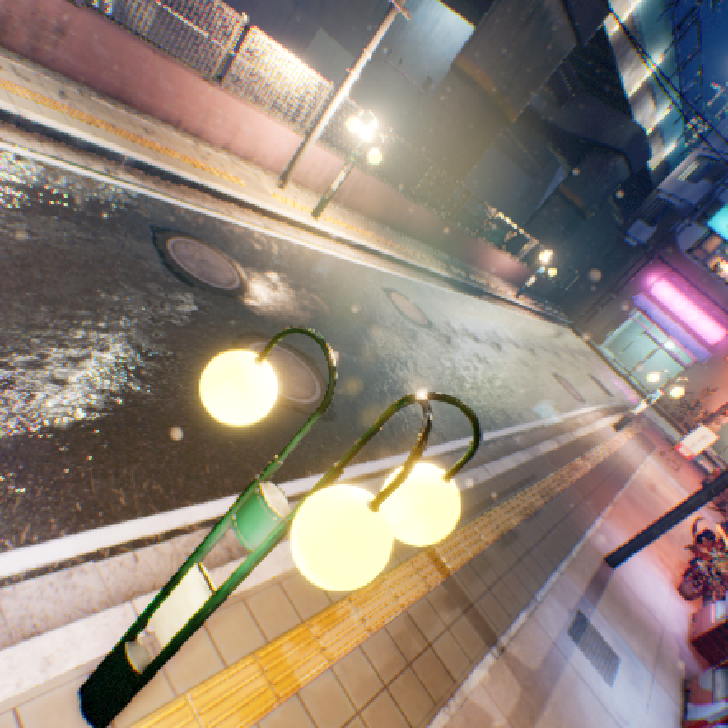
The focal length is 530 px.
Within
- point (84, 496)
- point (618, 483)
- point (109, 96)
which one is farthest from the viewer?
point (618, 483)

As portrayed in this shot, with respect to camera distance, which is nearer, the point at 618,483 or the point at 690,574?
the point at 690,574

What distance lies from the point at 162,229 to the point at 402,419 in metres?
4.20

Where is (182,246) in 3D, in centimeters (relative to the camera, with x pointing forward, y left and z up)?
(729, 245, 157)

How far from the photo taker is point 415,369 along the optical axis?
945cm

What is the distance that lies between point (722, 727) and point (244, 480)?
5454 millimetres

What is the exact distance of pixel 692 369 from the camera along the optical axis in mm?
28926

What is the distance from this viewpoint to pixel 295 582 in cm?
388

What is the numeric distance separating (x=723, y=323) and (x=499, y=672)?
30.6m

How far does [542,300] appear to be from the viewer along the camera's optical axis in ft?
99.9

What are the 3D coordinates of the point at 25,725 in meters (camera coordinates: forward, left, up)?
(2.34, 1.51, -1.62)

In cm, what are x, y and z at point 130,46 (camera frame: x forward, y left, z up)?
(872, 368, 500)

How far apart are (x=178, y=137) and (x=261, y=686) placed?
9575 millimetres

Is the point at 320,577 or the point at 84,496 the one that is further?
the point at 84,496

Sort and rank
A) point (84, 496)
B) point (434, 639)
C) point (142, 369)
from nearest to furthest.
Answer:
point (84, 496) → point (434, 639) → point (142, 369)

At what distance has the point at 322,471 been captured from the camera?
546cm

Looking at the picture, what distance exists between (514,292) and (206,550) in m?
24.5

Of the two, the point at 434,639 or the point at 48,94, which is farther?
the point at 48,94

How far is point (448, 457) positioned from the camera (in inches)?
299

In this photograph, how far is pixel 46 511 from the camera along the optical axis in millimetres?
3369

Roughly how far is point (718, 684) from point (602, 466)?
6.18 m

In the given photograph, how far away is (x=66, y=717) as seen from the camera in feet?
8.04

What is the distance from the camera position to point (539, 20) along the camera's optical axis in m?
16.2
